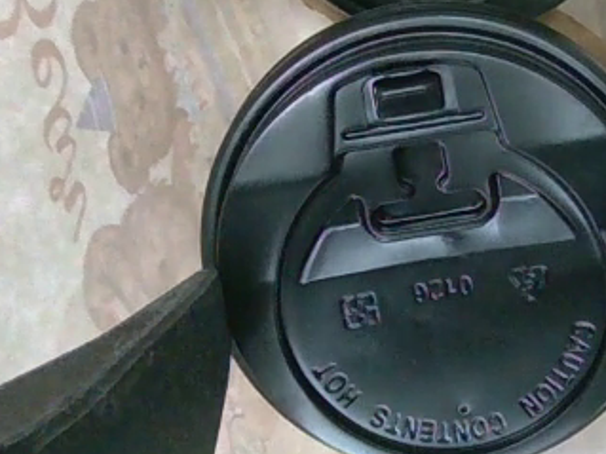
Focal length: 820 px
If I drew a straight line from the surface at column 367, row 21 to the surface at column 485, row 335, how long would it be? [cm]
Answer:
I'd say 5.7 cm.
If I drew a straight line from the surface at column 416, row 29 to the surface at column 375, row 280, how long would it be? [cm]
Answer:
I'd say 4.3 cm.
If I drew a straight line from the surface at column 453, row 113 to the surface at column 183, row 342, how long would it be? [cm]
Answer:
I'd say 5.4 cm.
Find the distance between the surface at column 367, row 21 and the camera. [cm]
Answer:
Approximately 13.3 cm.
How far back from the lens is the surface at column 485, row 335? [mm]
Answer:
Roughly 142 mm from the viewpoint.
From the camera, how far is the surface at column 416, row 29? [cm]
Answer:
It's about 13.1 cm away.
